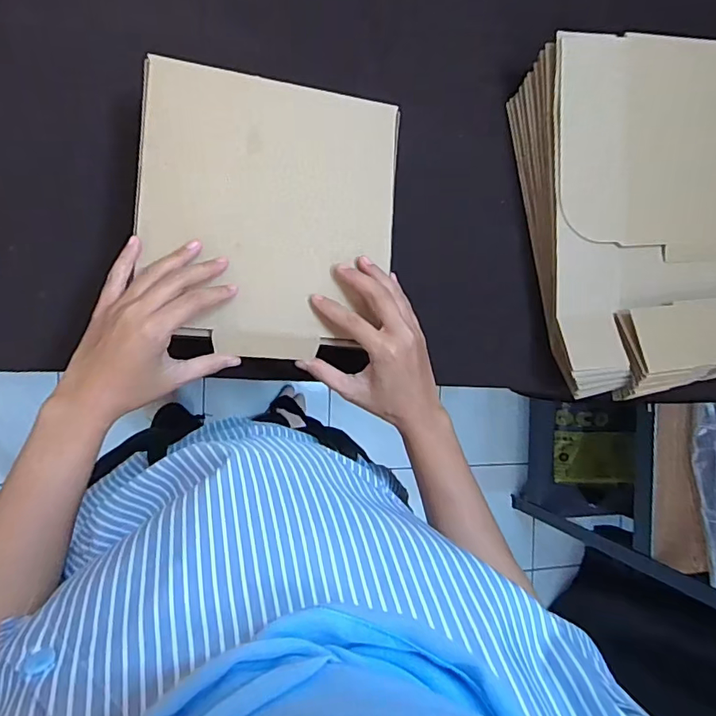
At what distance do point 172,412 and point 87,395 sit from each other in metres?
0.873

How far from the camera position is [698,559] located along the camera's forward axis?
3.301 feet

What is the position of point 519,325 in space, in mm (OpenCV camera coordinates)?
(178, -36, 570)

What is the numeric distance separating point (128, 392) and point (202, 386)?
88.0cm

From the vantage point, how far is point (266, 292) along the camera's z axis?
1.365 ft

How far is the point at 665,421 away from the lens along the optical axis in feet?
3.236

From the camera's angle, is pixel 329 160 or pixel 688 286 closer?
pixel 329 160

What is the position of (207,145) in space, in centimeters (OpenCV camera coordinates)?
(-11.9, -16.8, 41.0)

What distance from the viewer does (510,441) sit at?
4.734 ft

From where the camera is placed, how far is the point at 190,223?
40.2 cm

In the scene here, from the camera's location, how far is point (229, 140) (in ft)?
1.364

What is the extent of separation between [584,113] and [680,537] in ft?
2.847

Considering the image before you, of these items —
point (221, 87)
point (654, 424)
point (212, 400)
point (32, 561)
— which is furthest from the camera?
point (212, 400)

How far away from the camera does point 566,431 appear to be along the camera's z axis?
1336 millimetres

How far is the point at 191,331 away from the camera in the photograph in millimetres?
395

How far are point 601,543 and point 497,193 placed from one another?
883 mm

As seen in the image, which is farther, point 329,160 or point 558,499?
point 558,499

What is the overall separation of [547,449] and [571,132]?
1.001 metres

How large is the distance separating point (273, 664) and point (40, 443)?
0.241m

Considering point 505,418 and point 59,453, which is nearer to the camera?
point 59,453

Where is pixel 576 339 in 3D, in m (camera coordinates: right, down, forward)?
(0.225, -0.019, 0.533)

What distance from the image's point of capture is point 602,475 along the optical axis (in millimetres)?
1359

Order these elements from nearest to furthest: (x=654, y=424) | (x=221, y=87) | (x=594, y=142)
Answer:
(x=221, y=87) < (x=594, y=142) < (x=654, y=424)
